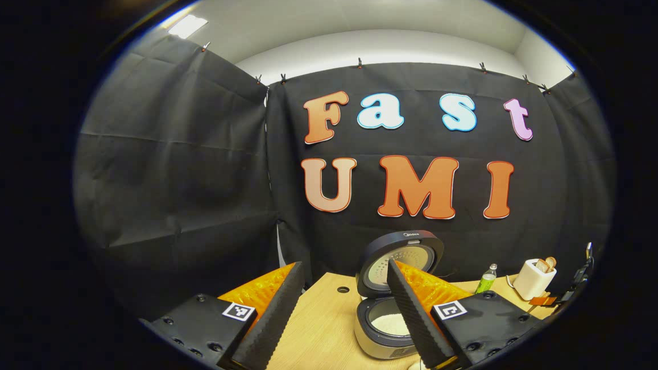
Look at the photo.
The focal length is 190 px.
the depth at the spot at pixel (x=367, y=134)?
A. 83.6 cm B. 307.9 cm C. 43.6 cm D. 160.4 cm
A.

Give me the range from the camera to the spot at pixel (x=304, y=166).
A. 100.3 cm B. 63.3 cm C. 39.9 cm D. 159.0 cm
A.

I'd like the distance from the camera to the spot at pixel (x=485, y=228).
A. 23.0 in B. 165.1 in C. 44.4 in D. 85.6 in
A.

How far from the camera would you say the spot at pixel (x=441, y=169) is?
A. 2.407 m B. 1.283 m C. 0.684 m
C.

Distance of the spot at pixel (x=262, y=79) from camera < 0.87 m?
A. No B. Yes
A.

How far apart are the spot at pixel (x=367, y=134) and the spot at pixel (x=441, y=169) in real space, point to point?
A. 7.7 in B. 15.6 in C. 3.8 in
B.

